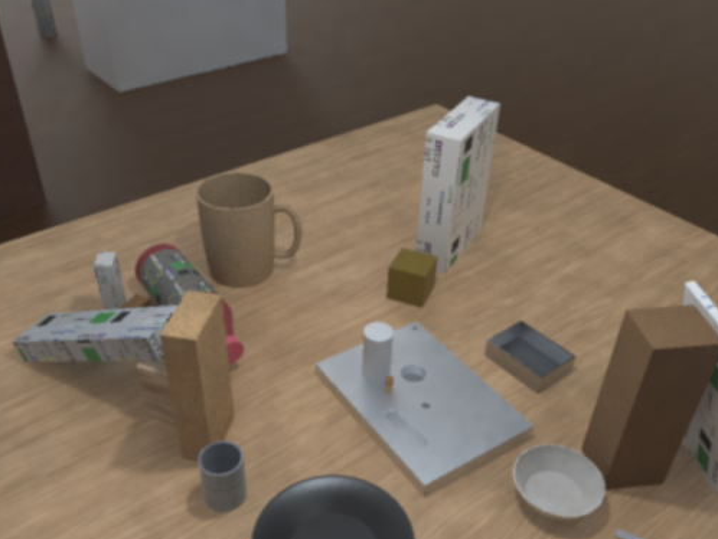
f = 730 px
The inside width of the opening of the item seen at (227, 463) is 4 centimeters.
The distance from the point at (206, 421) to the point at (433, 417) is 24 centimeters.
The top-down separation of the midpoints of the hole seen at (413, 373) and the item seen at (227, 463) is 25 centimeters.
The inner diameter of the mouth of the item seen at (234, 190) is 9 centimeters.
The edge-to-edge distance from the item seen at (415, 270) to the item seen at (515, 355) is 11 centimeters.
